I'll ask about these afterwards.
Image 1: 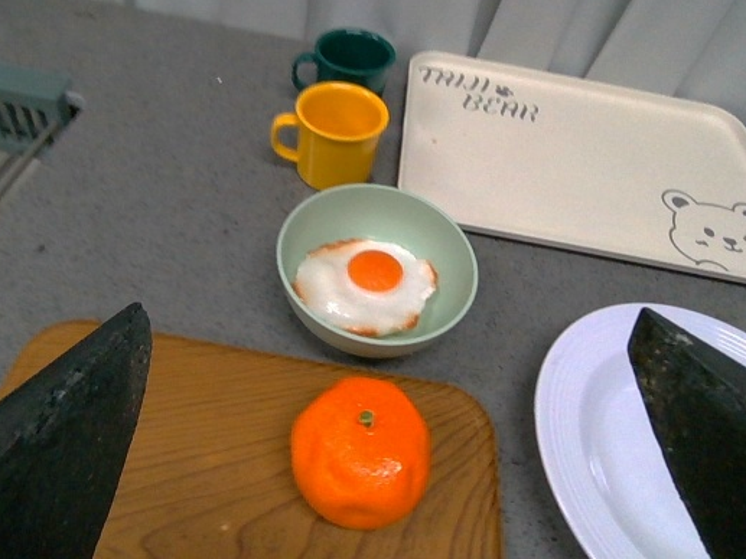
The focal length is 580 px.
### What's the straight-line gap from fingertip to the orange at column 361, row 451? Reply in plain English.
The gap is 7.9 in.

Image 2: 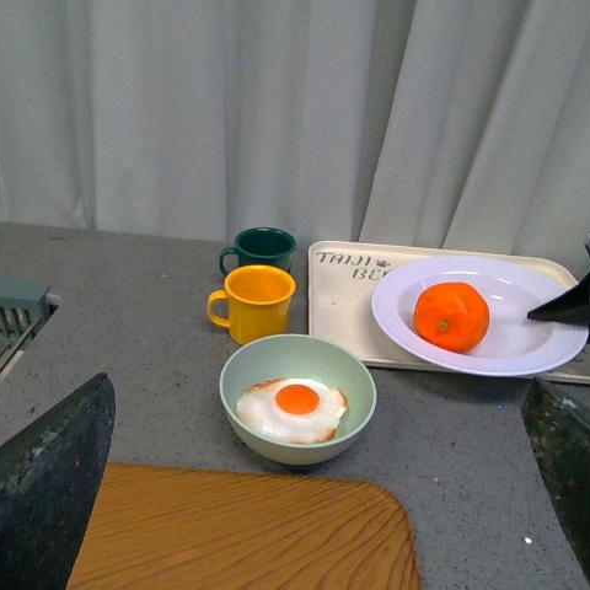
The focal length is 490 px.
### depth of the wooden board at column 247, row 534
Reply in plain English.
Roughly 13.8 in from the viewpoint.

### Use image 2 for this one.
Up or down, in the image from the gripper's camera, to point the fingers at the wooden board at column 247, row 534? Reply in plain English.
Needs to go down.

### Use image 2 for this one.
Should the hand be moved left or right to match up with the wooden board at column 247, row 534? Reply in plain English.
Left, that's it.

